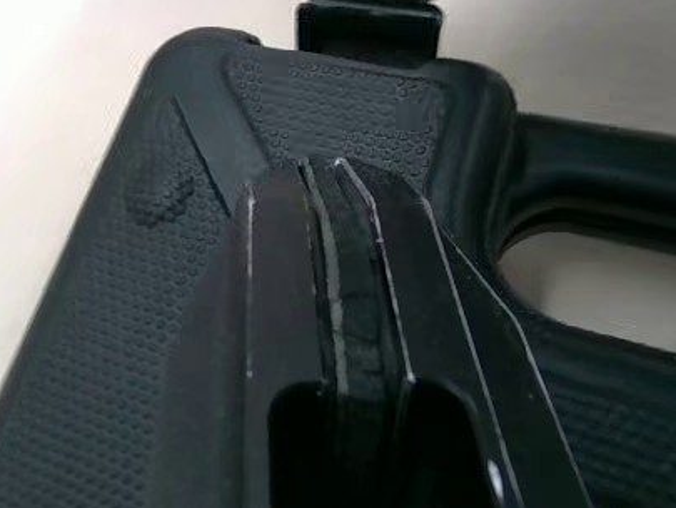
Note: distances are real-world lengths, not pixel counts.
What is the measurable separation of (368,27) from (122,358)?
0.229 ft

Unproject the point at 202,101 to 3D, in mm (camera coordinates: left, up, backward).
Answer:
(24, 27, -112)

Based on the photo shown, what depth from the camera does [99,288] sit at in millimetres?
104

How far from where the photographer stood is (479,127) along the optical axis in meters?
0.103

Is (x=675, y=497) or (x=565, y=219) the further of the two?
(x=565, y=219)

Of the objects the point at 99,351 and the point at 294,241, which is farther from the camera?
the point at 99,351

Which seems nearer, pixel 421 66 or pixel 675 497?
pixel 675 497

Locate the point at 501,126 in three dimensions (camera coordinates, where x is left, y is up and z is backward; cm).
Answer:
(-2.5, 2.0, -10.4)

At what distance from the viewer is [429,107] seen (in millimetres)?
106

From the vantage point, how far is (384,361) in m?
0.060

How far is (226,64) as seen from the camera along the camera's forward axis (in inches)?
4.54

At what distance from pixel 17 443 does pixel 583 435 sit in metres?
0.080

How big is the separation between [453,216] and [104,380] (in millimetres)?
58

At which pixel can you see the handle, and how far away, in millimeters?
(656,189), 109 millimeters

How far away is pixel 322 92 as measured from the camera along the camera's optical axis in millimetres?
110

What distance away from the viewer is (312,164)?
8.7 centimetres

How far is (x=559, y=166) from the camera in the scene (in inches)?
4.36
